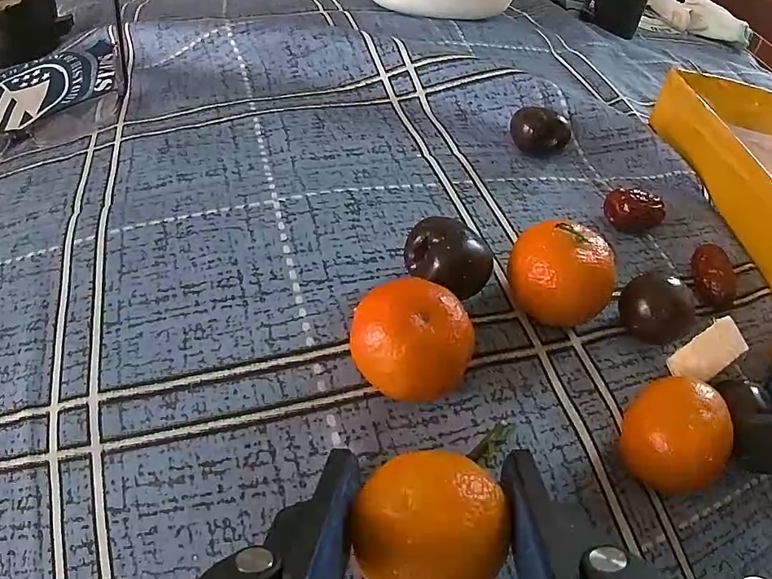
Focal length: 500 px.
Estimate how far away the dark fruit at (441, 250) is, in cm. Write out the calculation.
True span ≈ 3.0 cm
Opposite edges: (408, 234), (491, 275)
Apparent span = √((491 − 408)² + (275 − 234)²) = 93 px
Distance = focal length × true span ÷ apparent span = 500 × 3.0 ÷ 93 = 16.1 cm
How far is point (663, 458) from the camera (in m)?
0.125
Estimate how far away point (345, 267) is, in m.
0.171
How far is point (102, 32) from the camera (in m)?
0.248
